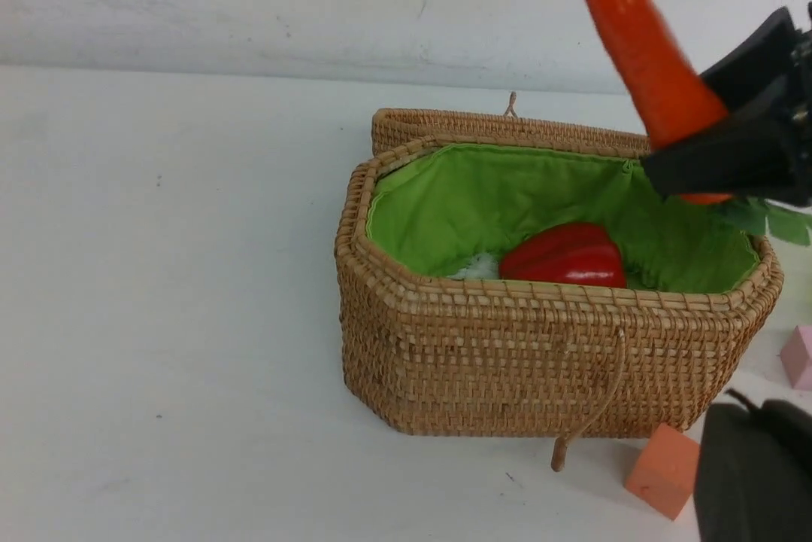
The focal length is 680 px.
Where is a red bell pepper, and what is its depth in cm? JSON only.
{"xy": [569, 254], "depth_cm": 47.3}
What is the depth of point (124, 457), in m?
0.401
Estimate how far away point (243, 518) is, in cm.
38.6
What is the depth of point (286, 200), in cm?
59.9
